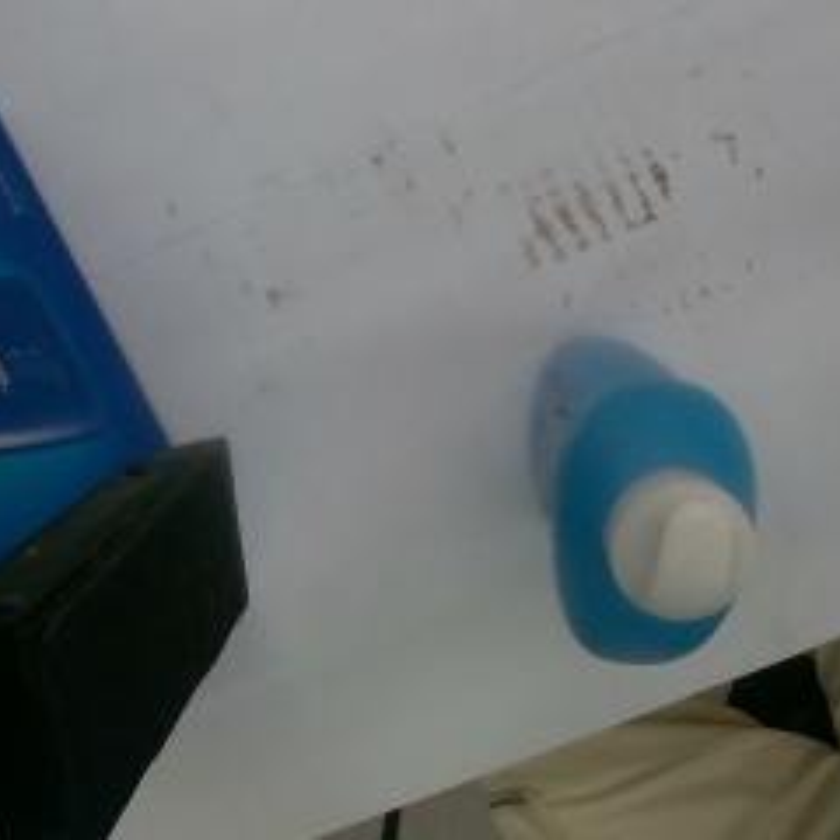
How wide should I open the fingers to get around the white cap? 1.2 inches
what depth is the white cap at 6.3 inches
